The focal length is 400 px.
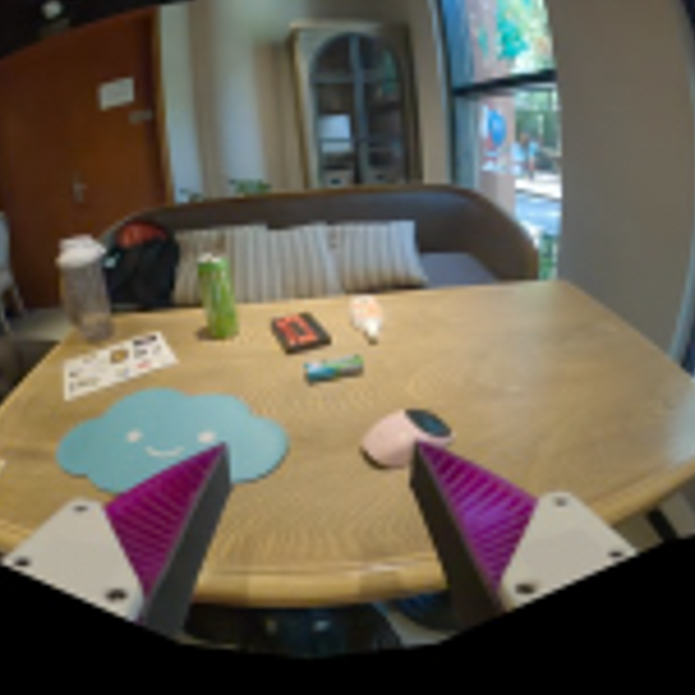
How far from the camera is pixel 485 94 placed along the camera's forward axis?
1.884 m

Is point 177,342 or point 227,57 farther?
point 227,57

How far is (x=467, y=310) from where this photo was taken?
76.4 cm

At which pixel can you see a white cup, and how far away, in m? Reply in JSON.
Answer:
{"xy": [85, 278], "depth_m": 0.646}

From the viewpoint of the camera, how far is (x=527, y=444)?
43.6 centimetres

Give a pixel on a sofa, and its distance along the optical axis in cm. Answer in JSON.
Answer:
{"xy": [324, 209], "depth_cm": 165.0}

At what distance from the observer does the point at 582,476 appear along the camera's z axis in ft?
1.227

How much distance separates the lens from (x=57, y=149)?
7.909ft

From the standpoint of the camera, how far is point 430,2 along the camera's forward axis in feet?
5.931

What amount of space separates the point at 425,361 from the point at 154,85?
10.509 feet

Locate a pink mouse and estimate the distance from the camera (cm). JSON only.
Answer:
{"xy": [388, 439], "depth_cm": 43.4}

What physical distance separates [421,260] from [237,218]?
0.822 meters

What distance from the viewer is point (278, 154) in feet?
9.081

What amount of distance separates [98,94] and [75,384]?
10.285 ft

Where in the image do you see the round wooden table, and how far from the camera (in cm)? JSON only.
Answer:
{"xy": [554, 379], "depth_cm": 54.1}

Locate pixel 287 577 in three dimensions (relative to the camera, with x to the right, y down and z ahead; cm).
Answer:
(-4.7, 20.5, 30.9)

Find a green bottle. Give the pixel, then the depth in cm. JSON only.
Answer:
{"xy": [218, 296], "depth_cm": 67.6}

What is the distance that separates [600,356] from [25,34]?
442.3 cm

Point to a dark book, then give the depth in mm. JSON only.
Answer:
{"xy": [301, 333], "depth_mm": 687}

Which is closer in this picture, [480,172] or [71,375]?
[71,375]

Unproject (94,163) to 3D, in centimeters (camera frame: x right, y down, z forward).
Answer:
(-206.7, -146.1, 256.4)

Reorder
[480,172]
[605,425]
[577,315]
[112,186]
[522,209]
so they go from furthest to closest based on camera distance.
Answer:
[112,186] → [480,172] → [522,209] → [577,315] → [605,425]

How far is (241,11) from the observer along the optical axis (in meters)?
2.201
